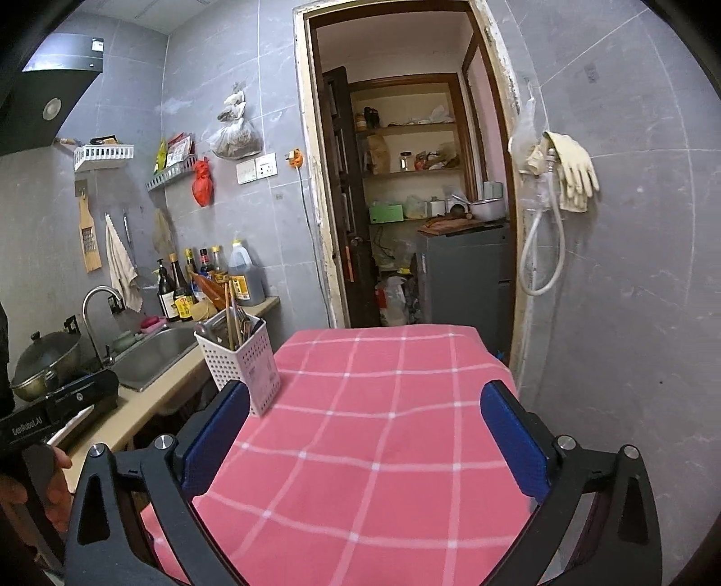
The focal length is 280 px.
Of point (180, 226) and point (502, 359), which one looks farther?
point (502, 359)

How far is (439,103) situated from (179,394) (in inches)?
96.72

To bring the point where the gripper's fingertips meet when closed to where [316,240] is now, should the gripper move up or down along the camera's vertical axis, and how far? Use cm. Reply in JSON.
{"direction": "up", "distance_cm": 26.2}

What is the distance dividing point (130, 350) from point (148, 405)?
0.47 m

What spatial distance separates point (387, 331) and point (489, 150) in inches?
60.78

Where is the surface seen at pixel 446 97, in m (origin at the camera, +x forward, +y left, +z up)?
(1.716, -0.687, 1.679)

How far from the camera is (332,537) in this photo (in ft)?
0.69

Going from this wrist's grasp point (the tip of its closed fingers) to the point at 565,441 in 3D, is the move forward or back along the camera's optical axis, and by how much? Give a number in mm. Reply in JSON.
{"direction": "back", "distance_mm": 68}

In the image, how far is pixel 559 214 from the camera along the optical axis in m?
0.64

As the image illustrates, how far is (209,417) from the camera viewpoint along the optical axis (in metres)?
0.08

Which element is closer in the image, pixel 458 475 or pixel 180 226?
pixel 458 475

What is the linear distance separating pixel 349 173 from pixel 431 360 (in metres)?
1.45

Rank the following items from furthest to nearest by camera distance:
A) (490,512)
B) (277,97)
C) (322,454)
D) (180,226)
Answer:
(180,226) > (277,97) > (322,454) > (490,512)

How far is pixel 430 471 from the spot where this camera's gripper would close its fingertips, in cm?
24.4

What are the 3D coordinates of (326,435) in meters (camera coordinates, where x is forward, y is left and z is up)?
(0.380, 0.053, -0.196)

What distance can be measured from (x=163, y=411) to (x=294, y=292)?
649 mm

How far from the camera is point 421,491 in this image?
0.859 feet

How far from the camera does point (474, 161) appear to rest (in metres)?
1.73

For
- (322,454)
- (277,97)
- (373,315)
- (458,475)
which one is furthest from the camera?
(373,315)

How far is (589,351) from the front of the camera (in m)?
0.61

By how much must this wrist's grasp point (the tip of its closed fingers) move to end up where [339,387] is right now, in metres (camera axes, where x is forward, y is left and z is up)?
(0.367, 0.043, -0.118)

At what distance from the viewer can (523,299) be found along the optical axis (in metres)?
0.91

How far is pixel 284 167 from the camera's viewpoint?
879 mm

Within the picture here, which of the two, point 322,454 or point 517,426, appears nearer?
point 517,426

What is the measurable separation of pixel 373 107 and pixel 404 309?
5.454ft

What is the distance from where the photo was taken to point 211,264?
1.04 m

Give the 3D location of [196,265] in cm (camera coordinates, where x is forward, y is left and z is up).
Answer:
(105.9, 72.8, 16.8)
